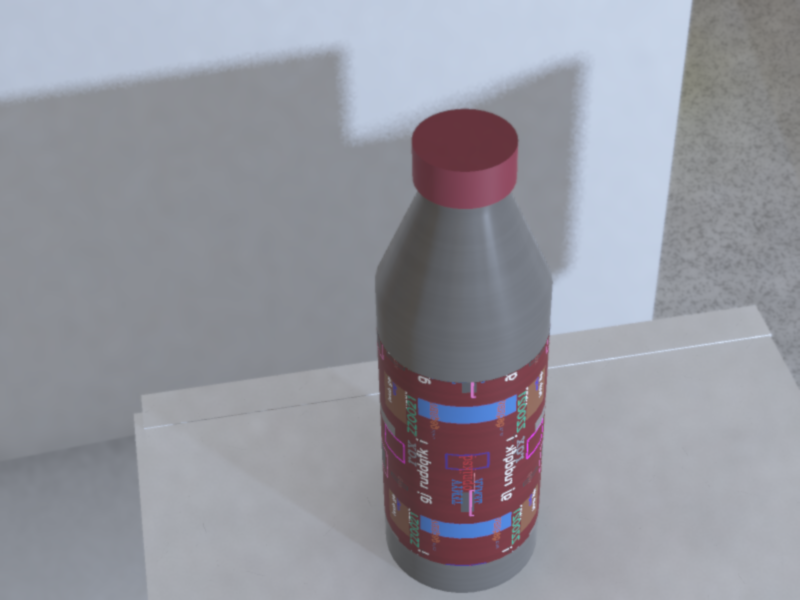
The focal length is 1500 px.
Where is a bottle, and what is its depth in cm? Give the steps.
Position in the image: (463, 361)
Edge pixels: (377, 351), (548, 351)
Span in pixels = 548 - 377 = 171 px
Actual span: about 5.2 cm
Distance = focal length * actual span / span in pixels = 1500 * 5.2 / 171 = 45.6 cm
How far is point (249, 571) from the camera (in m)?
0.526
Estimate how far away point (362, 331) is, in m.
0.952
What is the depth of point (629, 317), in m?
1.005
